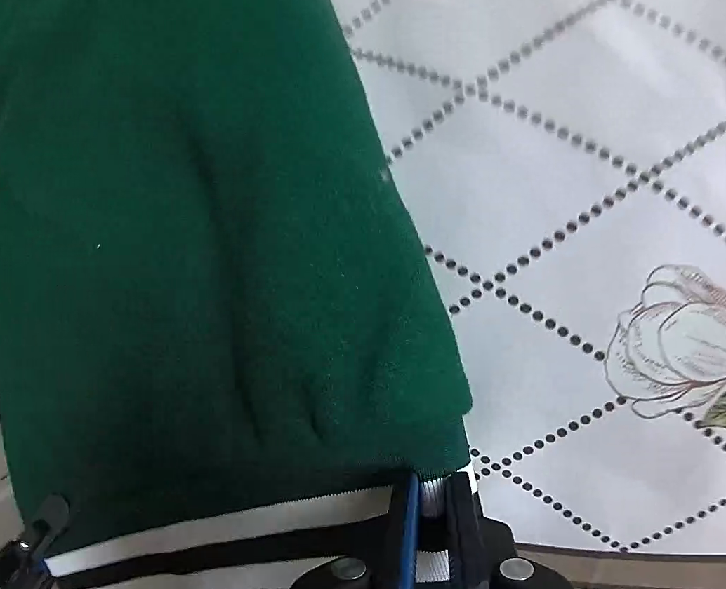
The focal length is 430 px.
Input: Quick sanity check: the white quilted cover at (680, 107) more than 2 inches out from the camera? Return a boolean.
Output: True
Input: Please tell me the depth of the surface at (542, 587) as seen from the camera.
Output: 2.1 inches
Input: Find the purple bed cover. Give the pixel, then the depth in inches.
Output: No purple bed cover in this image
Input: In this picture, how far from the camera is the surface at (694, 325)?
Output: 3.5 inches
